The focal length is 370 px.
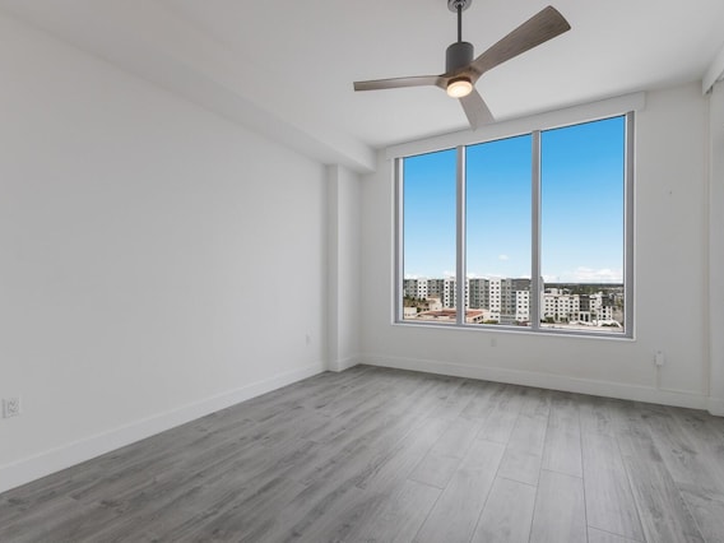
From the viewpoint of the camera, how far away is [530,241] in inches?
160

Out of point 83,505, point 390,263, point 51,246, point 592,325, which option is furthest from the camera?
point 390,263

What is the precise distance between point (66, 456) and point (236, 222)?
6.86ft

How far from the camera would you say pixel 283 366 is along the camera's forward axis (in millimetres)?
4057

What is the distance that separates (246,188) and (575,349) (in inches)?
145

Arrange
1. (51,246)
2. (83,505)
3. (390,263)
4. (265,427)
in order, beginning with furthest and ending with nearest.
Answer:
1. (390,263)
2. (265,427)
3. (51,246)
4. (83,505)

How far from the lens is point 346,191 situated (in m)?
4.86

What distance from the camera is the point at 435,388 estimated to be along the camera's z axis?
3.91 m

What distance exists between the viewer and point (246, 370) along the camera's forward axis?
3604 millimetres

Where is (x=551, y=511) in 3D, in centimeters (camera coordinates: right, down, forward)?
(95, 120, 180)

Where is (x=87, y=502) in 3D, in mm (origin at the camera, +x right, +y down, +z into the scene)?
(-1429, 1207, 1975)

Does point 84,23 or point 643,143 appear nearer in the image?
point 84,23

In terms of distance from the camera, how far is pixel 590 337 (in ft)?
11.9

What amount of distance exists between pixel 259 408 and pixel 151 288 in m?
1.39

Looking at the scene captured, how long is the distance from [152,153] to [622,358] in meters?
4.50

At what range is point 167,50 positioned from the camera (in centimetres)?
246

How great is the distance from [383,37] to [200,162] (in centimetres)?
179

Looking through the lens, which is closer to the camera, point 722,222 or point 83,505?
point 83,505

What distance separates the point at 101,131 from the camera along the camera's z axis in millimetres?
2549

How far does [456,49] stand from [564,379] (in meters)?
3.27

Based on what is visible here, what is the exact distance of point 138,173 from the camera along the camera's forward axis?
2.75 metres

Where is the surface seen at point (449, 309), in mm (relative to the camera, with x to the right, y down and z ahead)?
(1133, 485, 4693)

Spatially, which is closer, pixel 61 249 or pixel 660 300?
pixel 61 249
